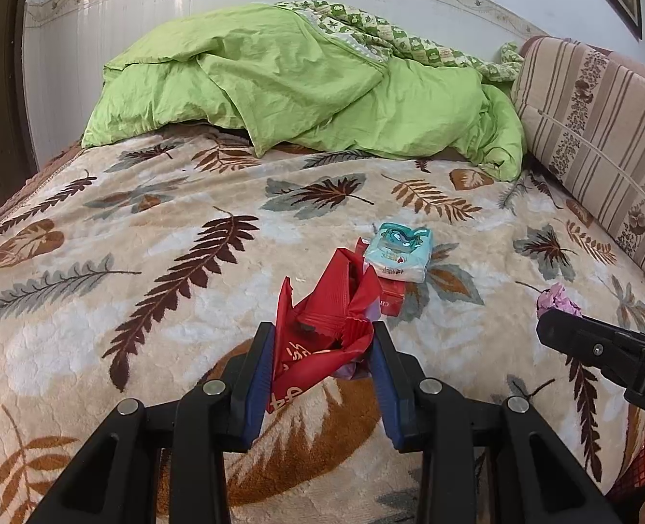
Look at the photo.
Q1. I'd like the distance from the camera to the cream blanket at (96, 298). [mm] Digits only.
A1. 208

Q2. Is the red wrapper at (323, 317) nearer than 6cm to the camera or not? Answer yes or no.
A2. No.

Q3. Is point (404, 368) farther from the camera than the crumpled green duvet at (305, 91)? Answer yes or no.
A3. No.

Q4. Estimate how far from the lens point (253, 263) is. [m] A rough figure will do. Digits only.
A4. 0.28

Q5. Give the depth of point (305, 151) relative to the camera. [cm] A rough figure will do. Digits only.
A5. 55

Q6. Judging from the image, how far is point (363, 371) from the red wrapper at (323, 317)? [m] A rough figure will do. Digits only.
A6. 0.03

